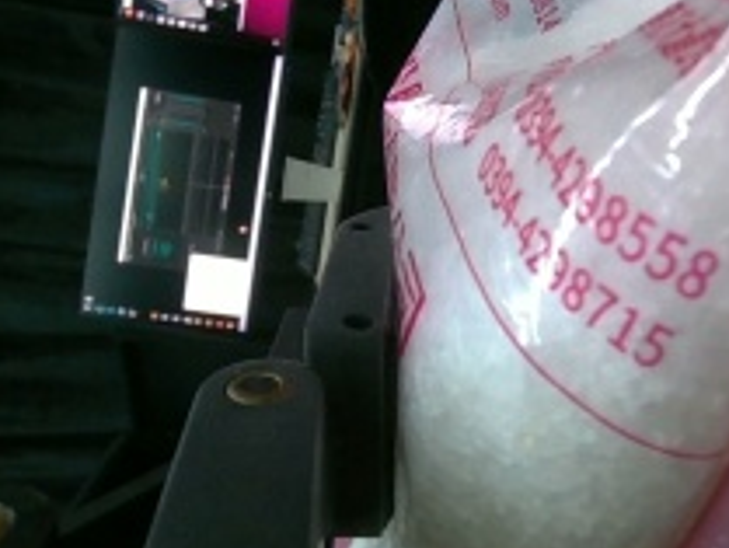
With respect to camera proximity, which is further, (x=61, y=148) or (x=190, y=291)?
(x=61, y=148)

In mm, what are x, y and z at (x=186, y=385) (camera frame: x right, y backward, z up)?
(-479, -2148, -306)

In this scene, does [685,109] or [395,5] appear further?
[395,5]

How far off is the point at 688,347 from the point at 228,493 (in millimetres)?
41

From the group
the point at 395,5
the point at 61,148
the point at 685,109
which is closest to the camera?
the point at 685,109

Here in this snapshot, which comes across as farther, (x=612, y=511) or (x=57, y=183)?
(x=57, y=183)

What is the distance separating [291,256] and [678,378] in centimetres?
195.8

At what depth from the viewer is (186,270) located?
6.524ft

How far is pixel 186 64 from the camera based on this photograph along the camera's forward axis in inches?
77.12

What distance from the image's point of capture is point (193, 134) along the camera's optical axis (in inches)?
77.27

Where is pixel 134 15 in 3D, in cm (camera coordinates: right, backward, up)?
(-56.5, -195.5, 64.2)

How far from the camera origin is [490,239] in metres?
0.075

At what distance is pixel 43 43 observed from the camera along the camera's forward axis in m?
2.280

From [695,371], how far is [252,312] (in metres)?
1.980

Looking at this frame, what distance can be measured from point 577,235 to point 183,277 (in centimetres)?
198.2

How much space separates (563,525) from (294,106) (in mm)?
1999

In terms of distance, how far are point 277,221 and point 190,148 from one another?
11.04 inches

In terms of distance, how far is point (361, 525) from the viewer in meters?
0.085

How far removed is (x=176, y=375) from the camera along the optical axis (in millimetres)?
2147

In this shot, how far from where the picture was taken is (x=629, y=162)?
2.41 inches

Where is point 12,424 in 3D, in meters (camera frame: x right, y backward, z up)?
(-1.030, -2.366, -0.444)

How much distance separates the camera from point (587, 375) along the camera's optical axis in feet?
0.218

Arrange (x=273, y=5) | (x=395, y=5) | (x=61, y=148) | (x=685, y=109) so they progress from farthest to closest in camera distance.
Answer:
(x=61, y=148) → (x=273, y=5) → (x=395, y=5) → (x=685, y=109)
